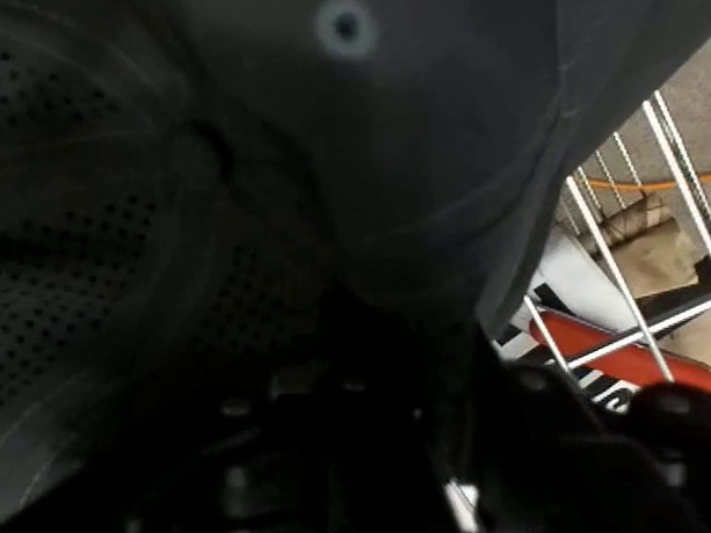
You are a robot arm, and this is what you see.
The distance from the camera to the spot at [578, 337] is 59.3 cm.
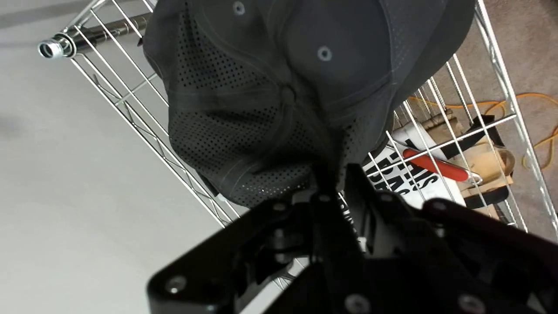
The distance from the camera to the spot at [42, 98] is 67.4 cm.
